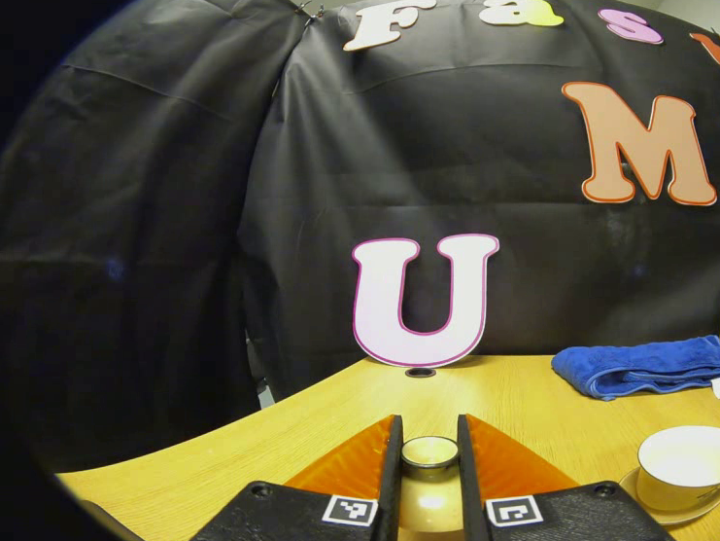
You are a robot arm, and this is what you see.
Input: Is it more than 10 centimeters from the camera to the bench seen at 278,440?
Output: yes
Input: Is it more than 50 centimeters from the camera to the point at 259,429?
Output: no
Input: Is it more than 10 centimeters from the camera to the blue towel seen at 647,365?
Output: yes
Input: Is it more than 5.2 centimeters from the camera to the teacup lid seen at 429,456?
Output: yes
